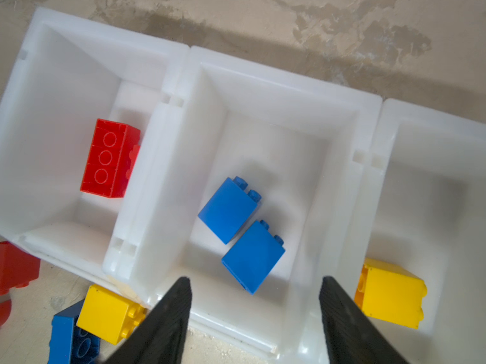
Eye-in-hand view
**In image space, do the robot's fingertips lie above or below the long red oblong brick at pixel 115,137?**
Below

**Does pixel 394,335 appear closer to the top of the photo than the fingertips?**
No

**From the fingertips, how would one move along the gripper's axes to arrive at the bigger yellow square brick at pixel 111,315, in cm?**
Left by 11.7 centimetres, then down by 9.2 centimetres, then forward by 4.7 centimetres

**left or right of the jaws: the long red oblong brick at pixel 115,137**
Left

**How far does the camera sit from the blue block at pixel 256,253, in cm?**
Approx. 16.6 centimetres

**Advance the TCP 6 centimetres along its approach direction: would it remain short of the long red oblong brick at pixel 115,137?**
Yes

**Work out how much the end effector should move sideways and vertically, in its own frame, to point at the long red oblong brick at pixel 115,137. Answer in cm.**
Left by 12.6 centimetres, then up by 2.3 centimetres

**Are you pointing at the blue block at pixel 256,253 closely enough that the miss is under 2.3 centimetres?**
No

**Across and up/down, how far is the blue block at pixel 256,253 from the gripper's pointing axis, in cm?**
Right by 0.2 centimetres, then down by 4.1 centimetres

